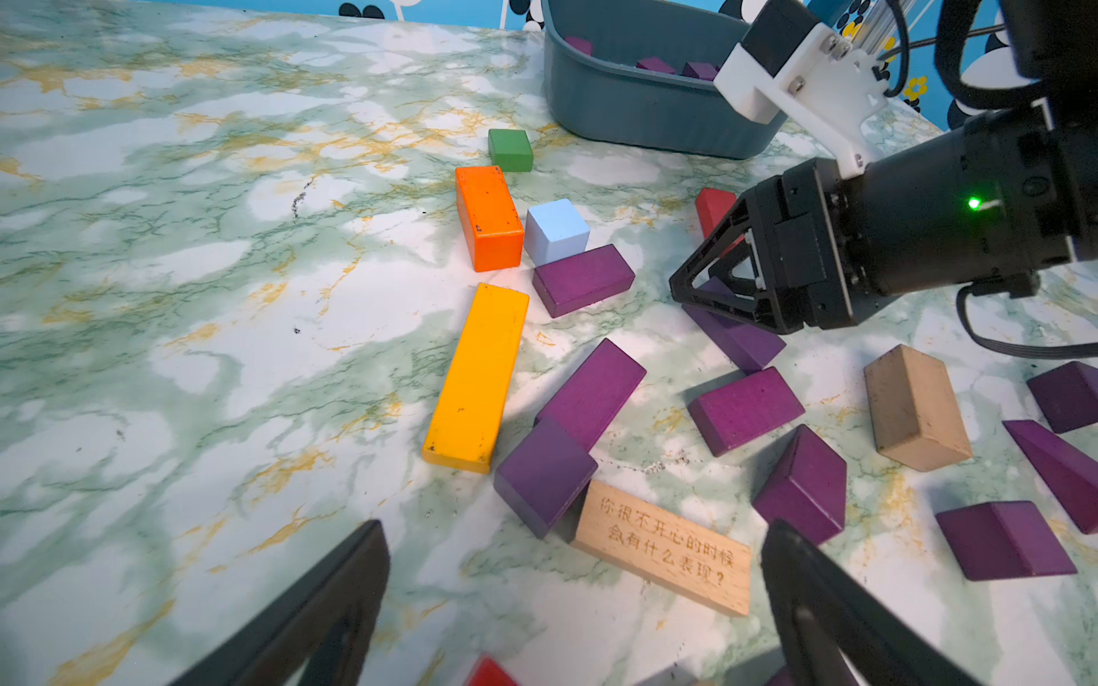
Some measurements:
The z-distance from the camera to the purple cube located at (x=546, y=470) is 15.7 centimeters.
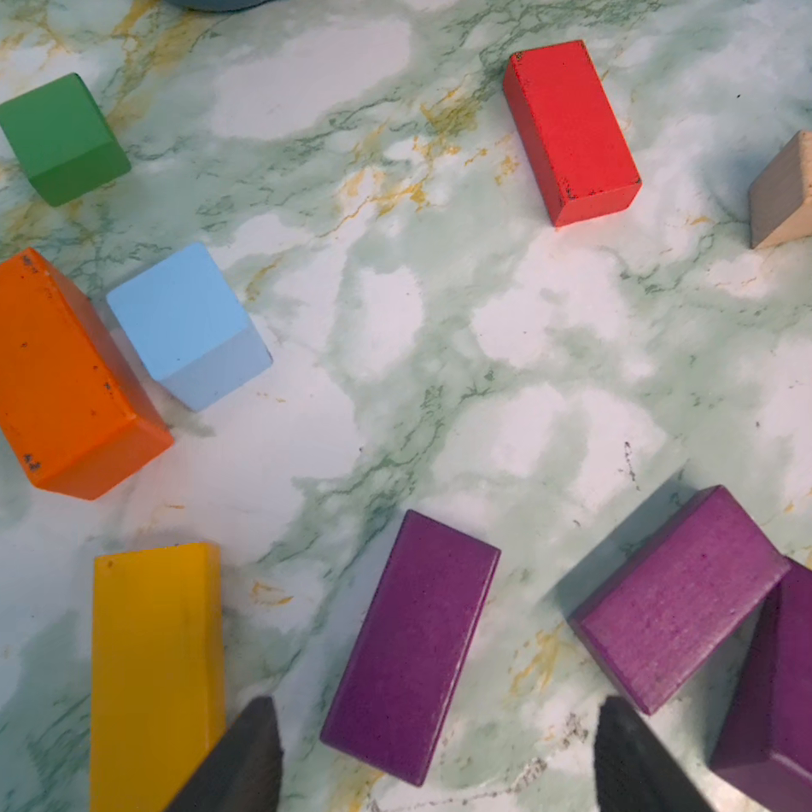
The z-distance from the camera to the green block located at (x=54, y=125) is 18.9 centimeters.
